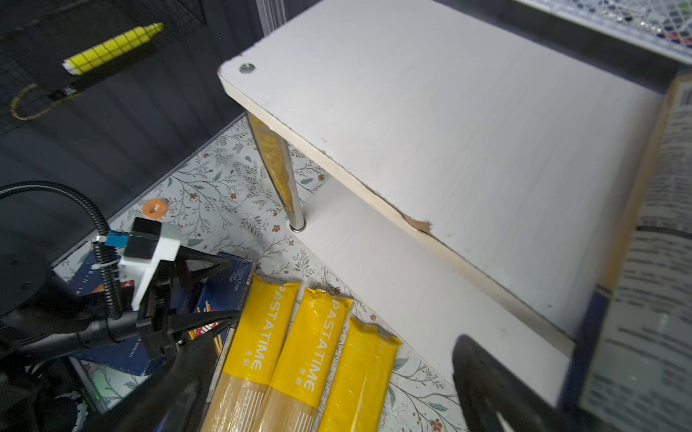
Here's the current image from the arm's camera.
How far does the spot at pixel [425, 214] lie from the point of view of this shot?
0.136 metres.

What's the spatial distance between the spot at pixel [600, 298] and the spot at pixel [519, 169]?
0.073 metres.

What's the distance between the spot at pixel [144, 28] and the spot at pixel [382, 306]?
0.494 metres.

Tell me if the spot at pixel [107, 158] is farther away than the spot at pixel [144, 28]. Yes or no?
Yes.

What's the additional depth of the spot at pixel [382, 306] compared with the spot at pixel [600, 298]?
0.272 metres.

Estimate depth: the spot at pixel [335, 121].
0.166 metres.

Could you check if the spot at pixel [519, 169] is closer to the camera than 0.3 metres? Yes or no?
Yes.

